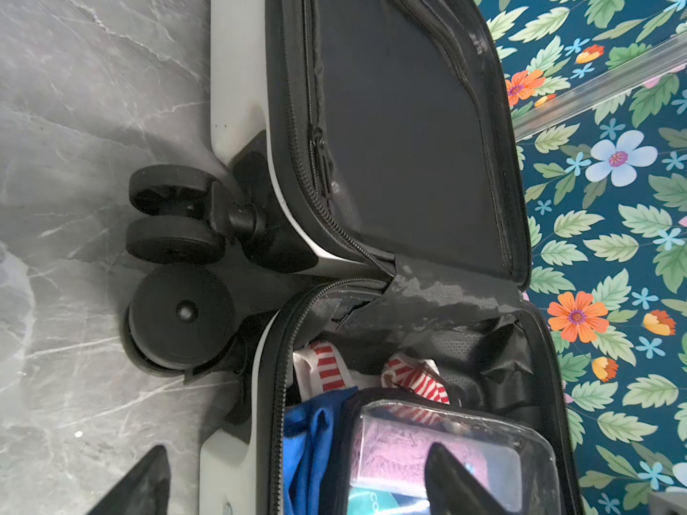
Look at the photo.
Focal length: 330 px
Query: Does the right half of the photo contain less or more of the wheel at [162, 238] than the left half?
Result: less
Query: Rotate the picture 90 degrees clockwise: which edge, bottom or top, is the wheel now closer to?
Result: top
